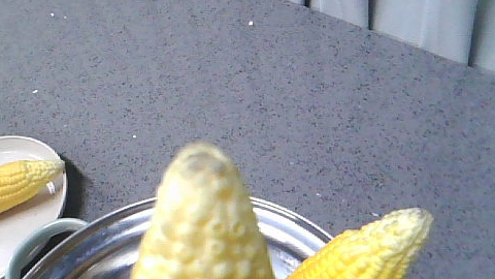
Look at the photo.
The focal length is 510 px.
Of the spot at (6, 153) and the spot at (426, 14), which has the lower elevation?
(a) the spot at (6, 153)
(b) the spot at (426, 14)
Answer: (a) the spot at (6, 153)
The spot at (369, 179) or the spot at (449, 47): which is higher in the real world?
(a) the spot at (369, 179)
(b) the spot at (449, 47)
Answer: (b) the spot at (449, 47)
